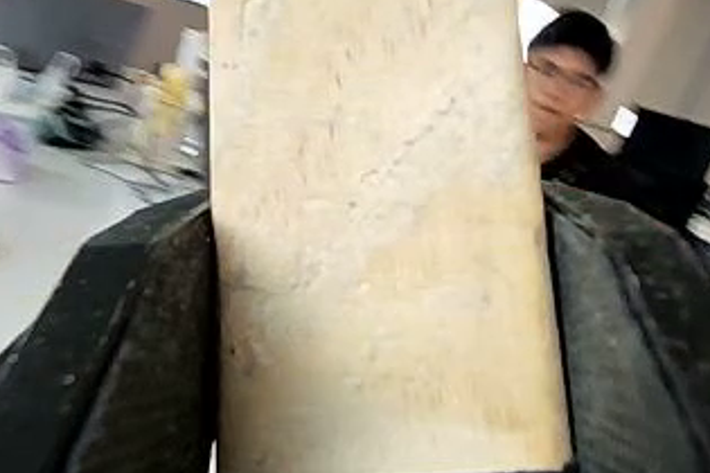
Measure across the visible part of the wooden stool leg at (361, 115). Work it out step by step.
Actual size: about 3.8 cm
Edges: (210, 124), (523, 107)
Size in the image = sqrt((523 - 210)^2 + (124 - 107)^2) = 313 px
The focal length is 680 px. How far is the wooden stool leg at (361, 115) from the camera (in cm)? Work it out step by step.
Distance from the camera = focal length * actual size / size in the image = 680 * 3.8 / 313 = 8.3 cm
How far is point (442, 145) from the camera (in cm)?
8.1
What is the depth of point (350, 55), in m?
0.083
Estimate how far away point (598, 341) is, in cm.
6.9
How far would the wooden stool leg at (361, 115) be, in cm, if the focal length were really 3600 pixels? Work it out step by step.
Distance from the camera = focal length * actual size / size in the image = 3600 * 3.8 / 313 = 43.7 cm
